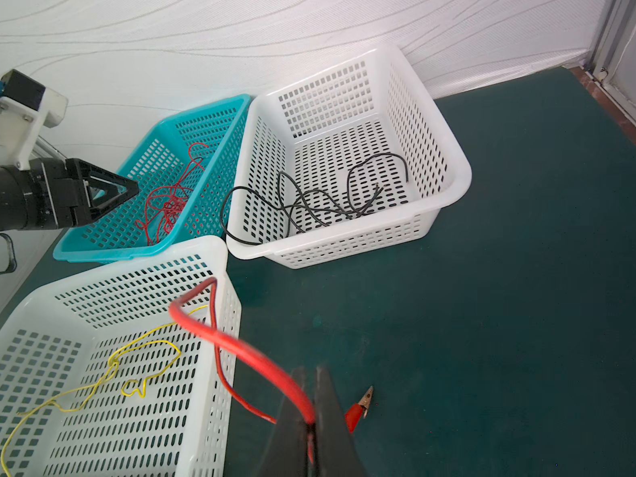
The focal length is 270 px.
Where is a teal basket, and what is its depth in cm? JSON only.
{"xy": [110, 241], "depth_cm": 49.2}
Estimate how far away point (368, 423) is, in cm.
25.5
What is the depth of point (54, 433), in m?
0.363
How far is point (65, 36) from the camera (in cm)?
49.8
